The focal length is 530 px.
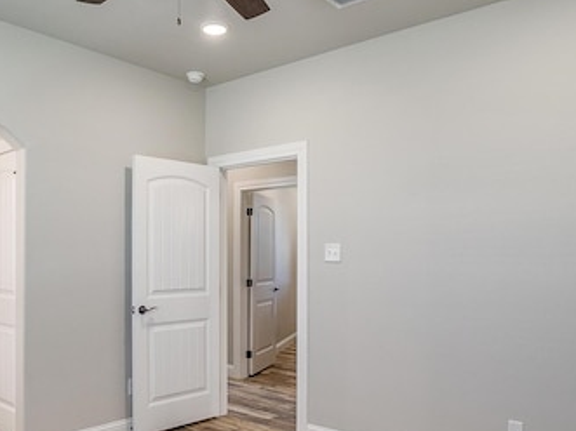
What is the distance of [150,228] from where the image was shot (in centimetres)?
387

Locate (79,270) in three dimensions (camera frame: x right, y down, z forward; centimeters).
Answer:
(-145, 38, 355)

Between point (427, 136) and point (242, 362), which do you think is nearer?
point (427, 136)

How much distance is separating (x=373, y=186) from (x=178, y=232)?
150 cm

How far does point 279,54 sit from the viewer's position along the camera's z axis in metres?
3.95

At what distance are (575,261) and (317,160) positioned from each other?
5.74 feet

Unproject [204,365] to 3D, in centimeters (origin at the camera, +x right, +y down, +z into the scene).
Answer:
(-69, 123, 417)

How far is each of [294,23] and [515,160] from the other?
5.07ft

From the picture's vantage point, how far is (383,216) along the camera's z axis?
11.8 ft

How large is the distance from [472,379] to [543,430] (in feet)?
1.43

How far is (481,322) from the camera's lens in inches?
125

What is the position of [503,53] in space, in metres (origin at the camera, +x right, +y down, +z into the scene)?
(1.21, -0.91, 3.26)

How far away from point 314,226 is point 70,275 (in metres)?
1.74

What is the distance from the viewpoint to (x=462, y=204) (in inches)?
130

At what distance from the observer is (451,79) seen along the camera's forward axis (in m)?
3.43

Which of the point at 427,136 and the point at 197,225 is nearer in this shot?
the point at 427,136

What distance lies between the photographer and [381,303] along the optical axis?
3538 millimetres

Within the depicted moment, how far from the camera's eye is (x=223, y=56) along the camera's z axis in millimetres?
3947

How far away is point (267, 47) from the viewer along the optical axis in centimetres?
381

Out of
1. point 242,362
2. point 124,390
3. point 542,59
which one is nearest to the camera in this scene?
point 542,59

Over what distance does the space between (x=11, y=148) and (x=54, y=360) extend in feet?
5.03

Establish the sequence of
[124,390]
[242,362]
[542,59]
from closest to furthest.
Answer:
[542,59]
[124,390]
[242,362]
